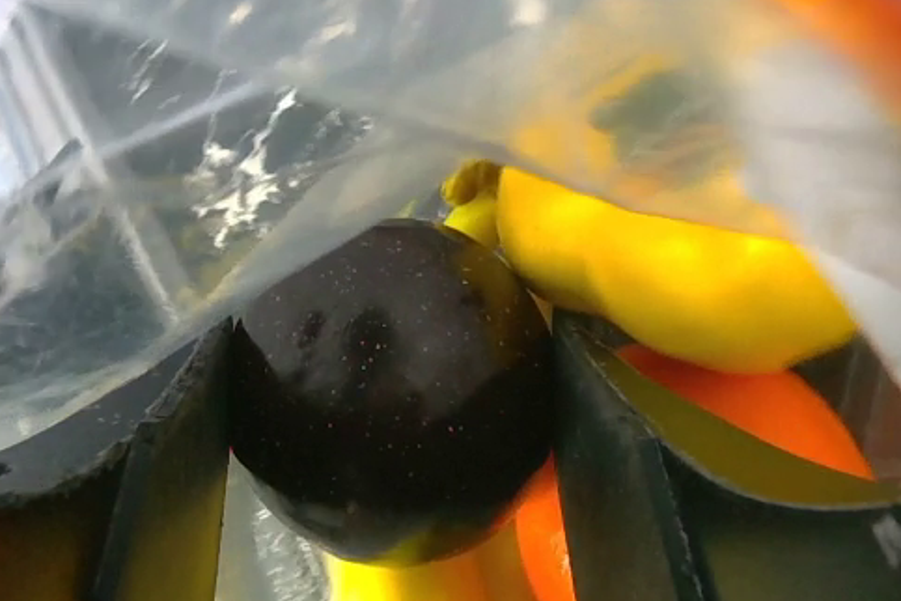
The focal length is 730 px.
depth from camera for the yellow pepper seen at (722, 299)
12.9 cm

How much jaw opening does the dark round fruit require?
6.0 cm

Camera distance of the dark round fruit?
11.9 cm

